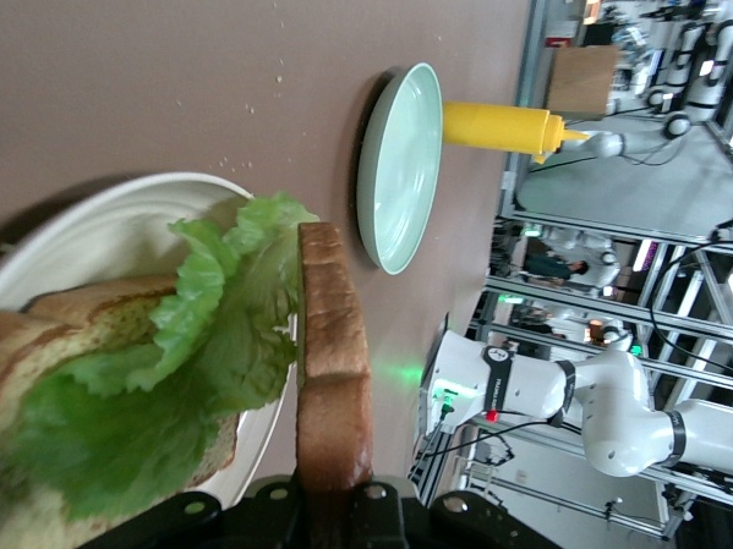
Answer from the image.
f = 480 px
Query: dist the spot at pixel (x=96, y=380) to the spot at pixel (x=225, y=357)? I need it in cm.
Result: 4.2 centimetres
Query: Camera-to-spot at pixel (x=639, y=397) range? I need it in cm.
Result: 82.4 centimetres
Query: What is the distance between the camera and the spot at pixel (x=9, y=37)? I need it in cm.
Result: 14.2 centimetres
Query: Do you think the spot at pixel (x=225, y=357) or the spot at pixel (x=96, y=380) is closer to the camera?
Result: the spot at pixel (x=96, y=380)
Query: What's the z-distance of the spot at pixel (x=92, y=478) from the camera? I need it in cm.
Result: 14.9 centimetres
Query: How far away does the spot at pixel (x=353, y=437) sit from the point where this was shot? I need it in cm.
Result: 12.3 centimetres
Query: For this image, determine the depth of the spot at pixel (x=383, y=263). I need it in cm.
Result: 46.1 centimetres
